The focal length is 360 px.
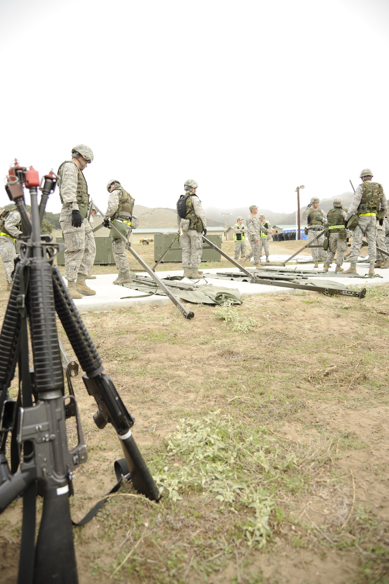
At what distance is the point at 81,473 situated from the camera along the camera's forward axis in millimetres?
1896

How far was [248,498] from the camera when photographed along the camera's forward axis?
1646 millimetres

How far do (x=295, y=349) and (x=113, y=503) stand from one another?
2.59m

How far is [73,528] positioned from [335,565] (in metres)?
1.06

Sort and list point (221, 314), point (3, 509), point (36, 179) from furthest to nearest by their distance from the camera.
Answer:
point (221, 314), point (36, 179), point (3, 509)

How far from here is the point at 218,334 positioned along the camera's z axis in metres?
4.33

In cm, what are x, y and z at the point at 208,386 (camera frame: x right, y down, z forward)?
(11, 76, 290)

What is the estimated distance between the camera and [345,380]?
296cm

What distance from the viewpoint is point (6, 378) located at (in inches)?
55.6

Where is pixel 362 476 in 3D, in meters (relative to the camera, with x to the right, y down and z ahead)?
(0.83, 0.91, 1.79)

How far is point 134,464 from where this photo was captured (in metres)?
1.60

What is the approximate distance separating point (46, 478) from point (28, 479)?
6 centimetres

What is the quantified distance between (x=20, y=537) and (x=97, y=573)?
332 mm

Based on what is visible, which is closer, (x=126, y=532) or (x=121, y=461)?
(x=126, y=532)

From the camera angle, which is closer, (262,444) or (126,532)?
(126,532)

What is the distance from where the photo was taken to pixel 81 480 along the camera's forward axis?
1.84m

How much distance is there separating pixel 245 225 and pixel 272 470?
13010 mm

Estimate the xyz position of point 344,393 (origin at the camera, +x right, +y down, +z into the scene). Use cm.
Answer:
(113, 77, 275)

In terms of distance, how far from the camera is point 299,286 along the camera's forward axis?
6.51 meters

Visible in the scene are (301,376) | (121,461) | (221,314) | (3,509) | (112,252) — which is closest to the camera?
(3,509)

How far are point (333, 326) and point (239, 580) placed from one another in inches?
143

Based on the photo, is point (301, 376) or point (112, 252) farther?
point (112, 252)

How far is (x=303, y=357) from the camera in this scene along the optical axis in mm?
3537
